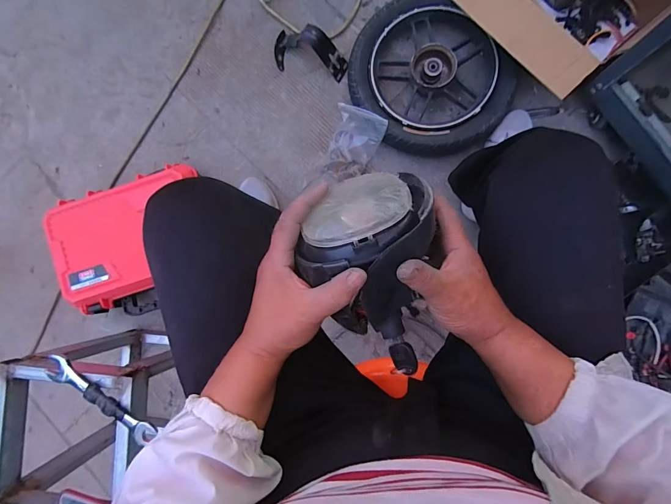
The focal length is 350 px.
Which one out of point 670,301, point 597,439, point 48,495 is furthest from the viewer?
point 670,301

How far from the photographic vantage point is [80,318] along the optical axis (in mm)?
890

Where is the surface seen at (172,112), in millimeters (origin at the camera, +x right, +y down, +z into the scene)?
(-411, -349, 892)

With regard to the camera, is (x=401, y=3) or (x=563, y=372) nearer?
(x=563, y=372)

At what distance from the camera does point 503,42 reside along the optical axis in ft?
2.242

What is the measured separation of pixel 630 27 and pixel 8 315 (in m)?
1.635

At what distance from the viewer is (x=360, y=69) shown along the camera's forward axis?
0.771 meters

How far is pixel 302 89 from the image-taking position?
33.59 inches

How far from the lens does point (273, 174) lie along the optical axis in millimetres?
843

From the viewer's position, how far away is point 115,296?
789 mm

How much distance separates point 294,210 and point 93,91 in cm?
95.1

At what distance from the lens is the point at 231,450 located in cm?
26.8

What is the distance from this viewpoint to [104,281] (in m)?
0.765

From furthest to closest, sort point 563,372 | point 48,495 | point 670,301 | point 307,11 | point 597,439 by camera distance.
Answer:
point 307,11, point 670,301, point 48,495, point 563,372, point 597,439

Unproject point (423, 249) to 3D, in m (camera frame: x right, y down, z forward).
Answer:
(0.072, -0.002, 0.290)

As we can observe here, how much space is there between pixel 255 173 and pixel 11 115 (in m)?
0.704

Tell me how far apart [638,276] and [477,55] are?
572mm

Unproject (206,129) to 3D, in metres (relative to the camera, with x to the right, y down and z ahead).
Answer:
(-0.318, -0.302, 0.874)

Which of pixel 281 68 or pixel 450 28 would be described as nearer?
pixel 450 28

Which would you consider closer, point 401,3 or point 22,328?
point 401,3

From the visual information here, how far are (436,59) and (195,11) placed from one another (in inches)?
24.64

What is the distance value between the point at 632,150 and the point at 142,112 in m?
1.093

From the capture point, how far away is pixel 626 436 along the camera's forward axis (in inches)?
9.43
